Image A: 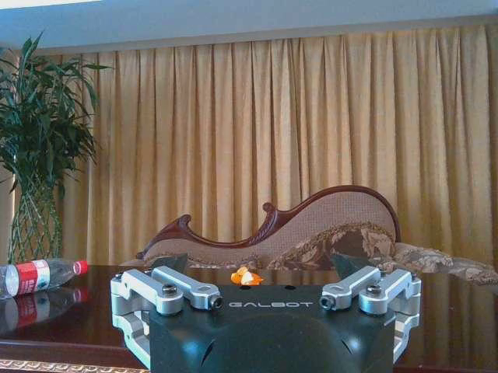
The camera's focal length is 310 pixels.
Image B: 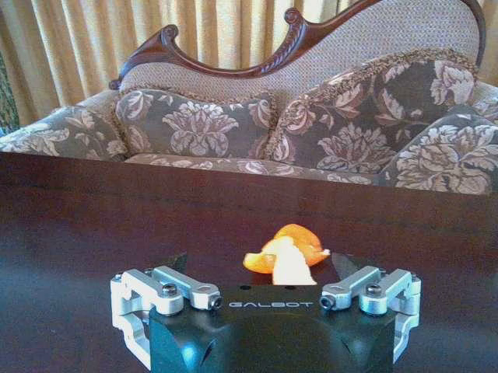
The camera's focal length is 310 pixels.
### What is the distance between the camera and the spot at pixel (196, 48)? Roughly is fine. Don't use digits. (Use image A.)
two hundred sixty-seven centimetres

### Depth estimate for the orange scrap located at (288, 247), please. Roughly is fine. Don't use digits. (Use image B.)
twenty-three centimetres

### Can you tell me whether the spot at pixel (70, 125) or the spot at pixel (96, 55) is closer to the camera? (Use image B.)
the spot at pixel (70, 125)

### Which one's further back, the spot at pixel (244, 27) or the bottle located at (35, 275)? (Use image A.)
the spot at pixel (244, 27)

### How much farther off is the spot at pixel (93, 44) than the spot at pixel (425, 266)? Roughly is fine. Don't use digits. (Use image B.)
one hundred seventy-six centimetres

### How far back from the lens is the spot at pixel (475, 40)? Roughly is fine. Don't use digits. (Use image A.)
two hundred forty-two centimetres

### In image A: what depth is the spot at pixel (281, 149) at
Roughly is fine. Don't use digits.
two hundred fifty-one centimetres

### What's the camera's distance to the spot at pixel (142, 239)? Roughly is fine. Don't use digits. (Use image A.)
two hundred sixty-eight centimetres

